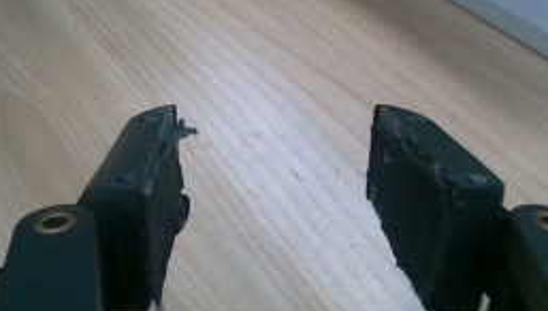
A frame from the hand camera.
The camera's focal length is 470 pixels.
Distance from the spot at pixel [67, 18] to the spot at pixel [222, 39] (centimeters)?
Looks like 9.1 cm.
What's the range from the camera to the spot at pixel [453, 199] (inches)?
About 2.9 in from the camera.
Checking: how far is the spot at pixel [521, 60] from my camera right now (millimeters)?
Somewhere near 217 mm.
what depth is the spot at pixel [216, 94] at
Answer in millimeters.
The spot at pixel [216, 94] sits about 217 mm away.
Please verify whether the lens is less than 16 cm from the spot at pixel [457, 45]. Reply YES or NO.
NO
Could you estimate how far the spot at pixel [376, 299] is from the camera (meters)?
The camera is 0.175 m from the spot at pixel [376, 299].
